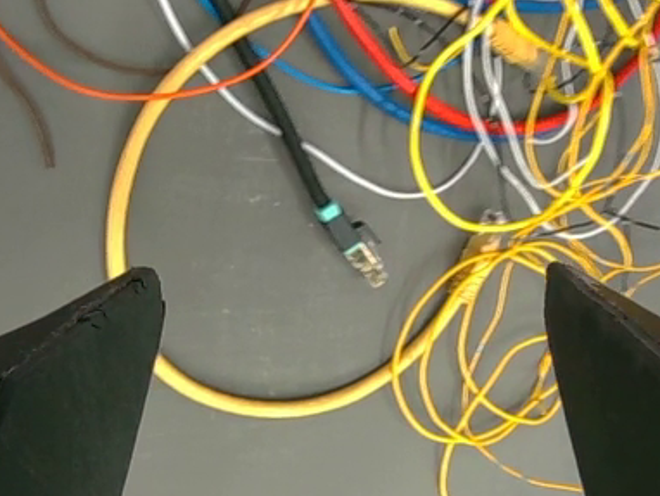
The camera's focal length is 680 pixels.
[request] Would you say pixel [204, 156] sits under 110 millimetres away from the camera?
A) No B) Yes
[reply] A
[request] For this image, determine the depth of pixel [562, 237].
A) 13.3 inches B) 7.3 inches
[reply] A
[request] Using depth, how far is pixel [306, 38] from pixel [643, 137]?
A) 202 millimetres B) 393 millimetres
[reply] A
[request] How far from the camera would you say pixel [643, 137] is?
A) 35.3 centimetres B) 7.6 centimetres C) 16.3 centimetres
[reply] A
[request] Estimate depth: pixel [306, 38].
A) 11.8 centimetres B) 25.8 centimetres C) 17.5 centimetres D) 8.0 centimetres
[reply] B
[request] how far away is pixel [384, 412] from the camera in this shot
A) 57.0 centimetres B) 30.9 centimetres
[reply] B
